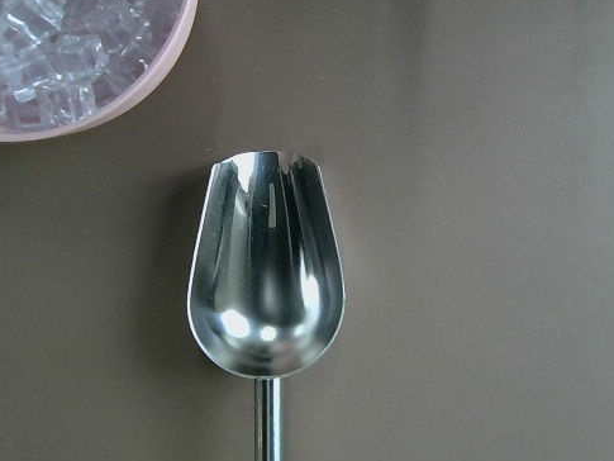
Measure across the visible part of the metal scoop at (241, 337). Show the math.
Physical size ≈ 8.1 cm
Endpoints: (193, 329), (322, 351)
Size in pixels = √((322 - 193)² + (351 - 329)²) = 131 px
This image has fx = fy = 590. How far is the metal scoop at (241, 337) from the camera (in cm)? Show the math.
Distance from the camera = focal length × physical size / size in pixels = 590 × 8.1 / 131 = 36.5 cm
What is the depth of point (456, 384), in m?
0.41
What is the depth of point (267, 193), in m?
0.39
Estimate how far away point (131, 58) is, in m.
0.33
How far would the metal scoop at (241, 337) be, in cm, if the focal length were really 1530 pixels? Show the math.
Distance from the camera = focal length × physical size / size in pixels = 1530 × 8.1 / 131 = 94.6 cm
